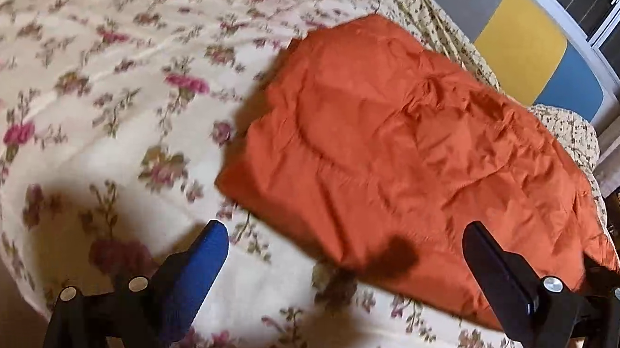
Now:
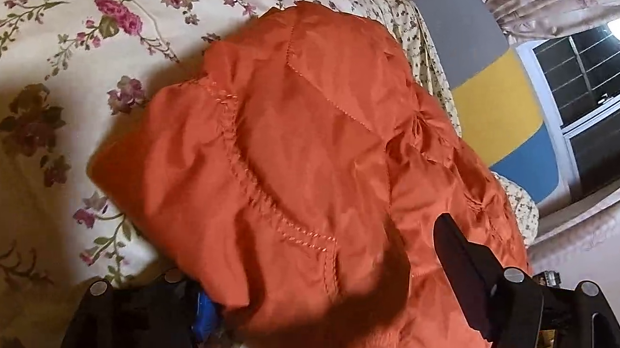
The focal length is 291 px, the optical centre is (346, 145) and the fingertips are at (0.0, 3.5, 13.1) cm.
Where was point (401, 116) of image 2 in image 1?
[409, 86]
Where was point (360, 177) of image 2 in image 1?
[386, 138]
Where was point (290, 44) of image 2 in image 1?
[311, 69]
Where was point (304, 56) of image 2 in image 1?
[324, 73]
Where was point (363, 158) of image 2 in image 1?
[385, 125]
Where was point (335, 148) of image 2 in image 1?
[361, 126]
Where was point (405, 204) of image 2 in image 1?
[427, 144]
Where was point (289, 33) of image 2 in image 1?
[308, 62]
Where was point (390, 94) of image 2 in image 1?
[396, 73]
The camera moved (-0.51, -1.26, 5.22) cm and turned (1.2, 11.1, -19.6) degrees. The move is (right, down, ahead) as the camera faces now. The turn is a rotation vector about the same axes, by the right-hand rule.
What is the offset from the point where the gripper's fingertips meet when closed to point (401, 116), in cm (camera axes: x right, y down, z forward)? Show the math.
Match in image 1: (409, 86)
Lens distortion: too large to triangulate
Estimated depth ~ 17.0 cm
Right of the camera = (x - centre x) * depth / focal length = (401 - 346) * 17.0 / 291 = 3.2 cm
Down from the camera = (y - centre y) * depth / focal length = (116 - 145) * 17.0 / 291 = -1.7 cm
From the fingertips = (right, down, depth) - fingertips = (3.2, -1.7, 17.0) - (0.0, 3.5, 13.1) = (3.2, -5.2, 3.9) cm
Is that point where the fingertips would close? no
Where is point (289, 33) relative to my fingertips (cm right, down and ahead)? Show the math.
Match in image 1: (308, 62)
Lens distortion: too large to triangulate
Estimated depth ~ 13.2 cm
Right of the camera ~ -2.8 cm
Down from the camera ~ -5.4 cm
From the fingertips = (right, down, depth) - fingertips = (-2.8, -5.4, 13.2) - (0.0, 3.5, 13.1) = (-2.8, -8.9, 0.1) cm
Is that point where the fingertips would close? no
